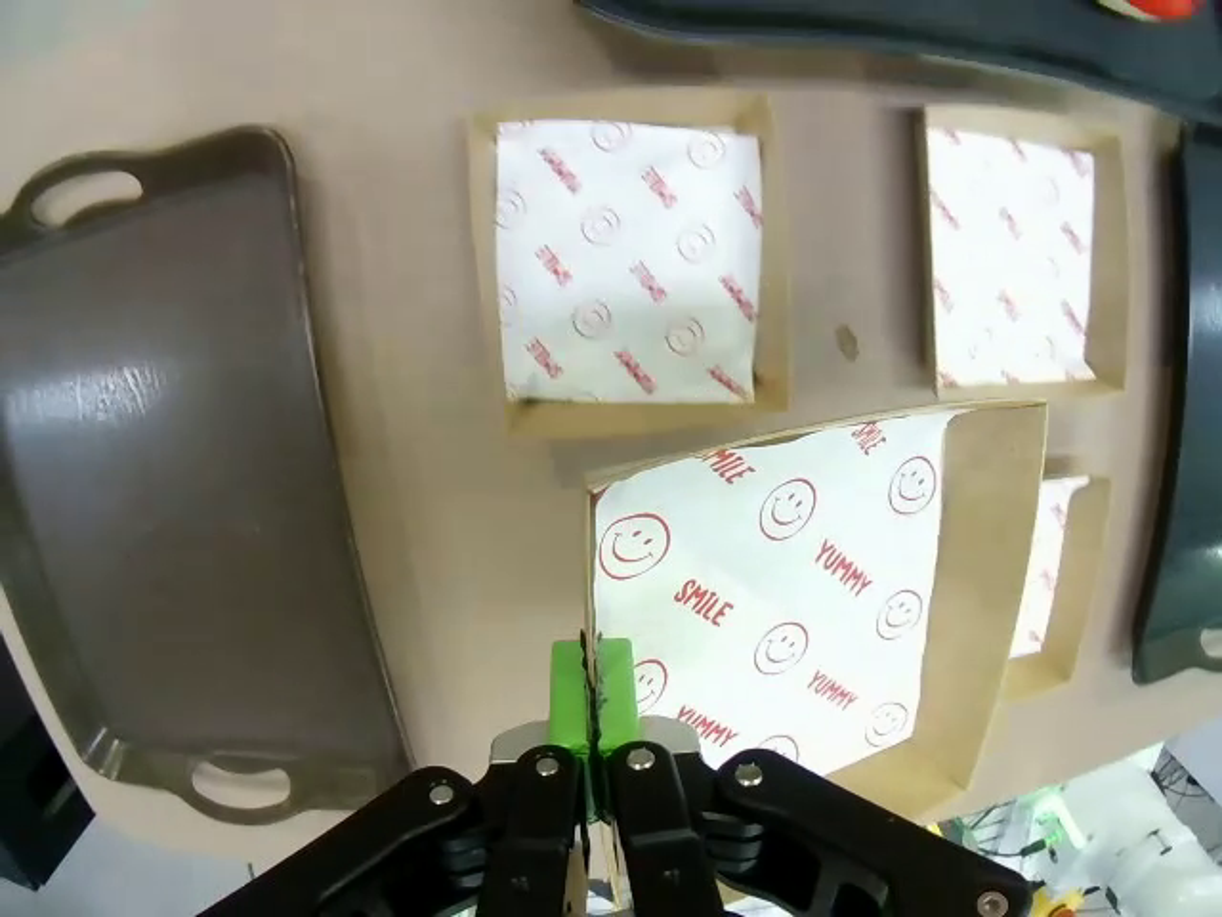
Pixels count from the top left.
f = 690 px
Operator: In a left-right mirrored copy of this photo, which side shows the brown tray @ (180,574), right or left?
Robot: right
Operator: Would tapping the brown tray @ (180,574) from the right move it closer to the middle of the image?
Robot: no
